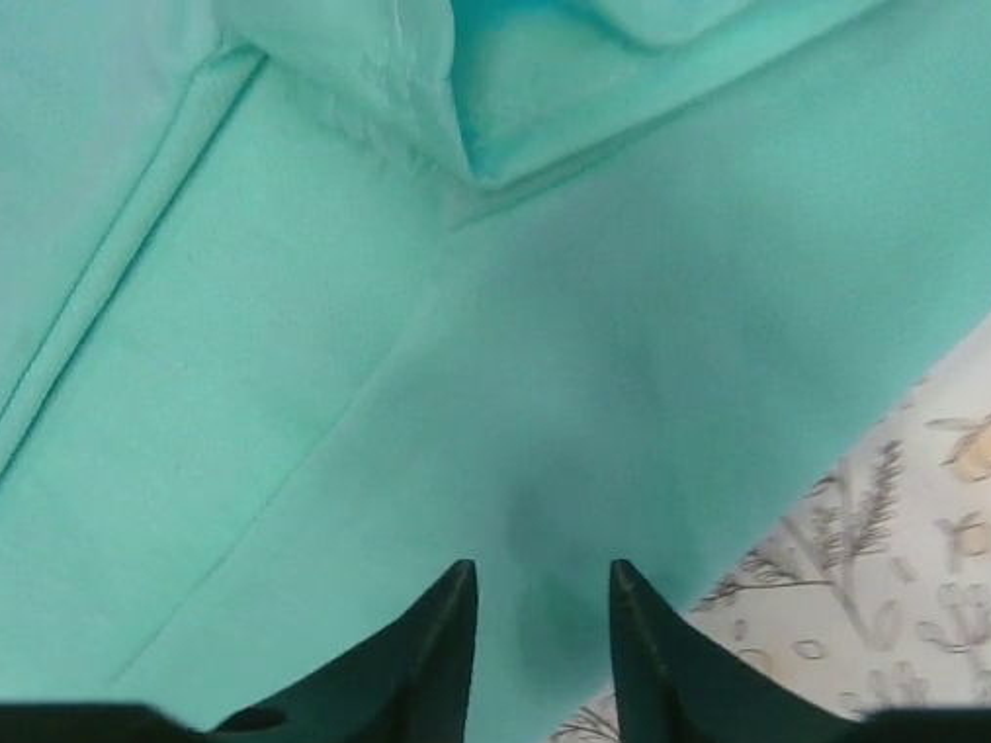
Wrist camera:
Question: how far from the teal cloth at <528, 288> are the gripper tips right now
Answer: I estimate 2.3 inches.

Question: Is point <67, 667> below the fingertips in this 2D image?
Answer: Yes.

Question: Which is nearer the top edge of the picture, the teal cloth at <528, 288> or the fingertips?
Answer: The teal cloth at <528, 288> is nearer the top of the picture than the fingertips.

